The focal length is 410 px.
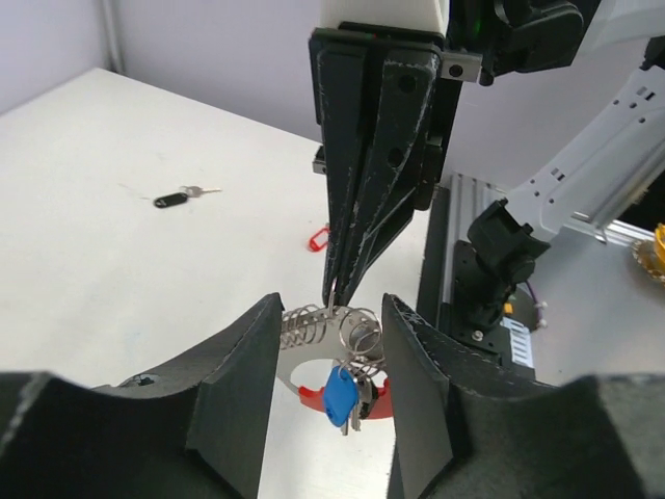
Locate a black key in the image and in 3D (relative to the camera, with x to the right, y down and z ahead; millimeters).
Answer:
(171, 198), at (-236, -84, 588)

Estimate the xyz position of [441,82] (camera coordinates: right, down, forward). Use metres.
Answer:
(0.053, -0.086, 0.201)

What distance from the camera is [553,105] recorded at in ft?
2.249

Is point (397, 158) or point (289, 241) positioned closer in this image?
point (397, 158)

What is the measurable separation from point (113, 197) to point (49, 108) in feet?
0.821

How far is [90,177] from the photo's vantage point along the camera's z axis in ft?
1.917

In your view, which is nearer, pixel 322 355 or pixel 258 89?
pixel 322 355

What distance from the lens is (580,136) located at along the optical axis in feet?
1.442

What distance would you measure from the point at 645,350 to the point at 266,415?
669 millimetres

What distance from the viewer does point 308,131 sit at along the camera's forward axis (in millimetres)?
831

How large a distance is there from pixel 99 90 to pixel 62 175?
24.7 centimetres

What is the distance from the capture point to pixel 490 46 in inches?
9.87

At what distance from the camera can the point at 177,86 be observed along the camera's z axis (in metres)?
0.834

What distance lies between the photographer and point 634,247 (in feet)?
2.461

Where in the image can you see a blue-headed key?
[339,399]

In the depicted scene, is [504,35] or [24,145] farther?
[24,145]

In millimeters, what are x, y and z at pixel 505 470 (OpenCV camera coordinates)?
(22, 28, 53)

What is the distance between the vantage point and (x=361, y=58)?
6.88 inches

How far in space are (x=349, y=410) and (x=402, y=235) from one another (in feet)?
1.461
